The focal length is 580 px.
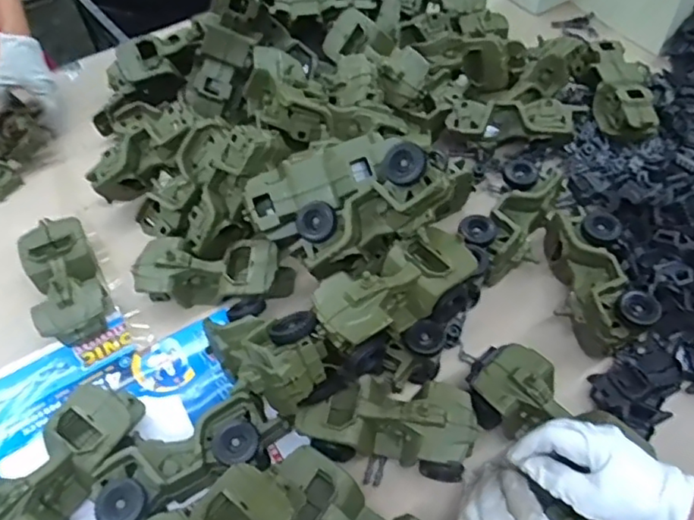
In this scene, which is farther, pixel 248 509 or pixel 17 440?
pixel 17 440

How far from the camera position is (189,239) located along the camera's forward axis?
2.423ft

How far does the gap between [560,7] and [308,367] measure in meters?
0.86

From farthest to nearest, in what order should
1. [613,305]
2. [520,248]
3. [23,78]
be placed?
[23,78], [520,248], [613,305]

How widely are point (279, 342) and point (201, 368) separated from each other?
0.598ft

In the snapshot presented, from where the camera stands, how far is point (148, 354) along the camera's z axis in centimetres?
69.9

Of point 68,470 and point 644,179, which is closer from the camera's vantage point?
point 68,470

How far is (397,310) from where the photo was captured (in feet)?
1.98

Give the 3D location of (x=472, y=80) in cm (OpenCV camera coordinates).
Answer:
(18.8, -27.0, 87.1)

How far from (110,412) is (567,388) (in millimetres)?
505

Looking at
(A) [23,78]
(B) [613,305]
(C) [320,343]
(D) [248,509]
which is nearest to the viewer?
(D) [248,509]

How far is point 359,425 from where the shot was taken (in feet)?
1.87

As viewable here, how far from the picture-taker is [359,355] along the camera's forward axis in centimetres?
55.7

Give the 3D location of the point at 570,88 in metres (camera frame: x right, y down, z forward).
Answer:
(0.351, -0.269, 0.906)

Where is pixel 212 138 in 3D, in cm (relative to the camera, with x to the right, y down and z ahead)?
(-16.5, -14.9, 71.4)

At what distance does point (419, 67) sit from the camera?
786mm

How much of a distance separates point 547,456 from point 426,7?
2.645 feet

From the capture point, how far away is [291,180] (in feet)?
2.08

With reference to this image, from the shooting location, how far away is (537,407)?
1.851 ft

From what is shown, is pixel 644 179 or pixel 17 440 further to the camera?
pixel 644 179

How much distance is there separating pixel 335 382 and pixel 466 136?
42.0 cm

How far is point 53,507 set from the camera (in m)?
0.57

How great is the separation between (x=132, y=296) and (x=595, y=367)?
56.9 cm
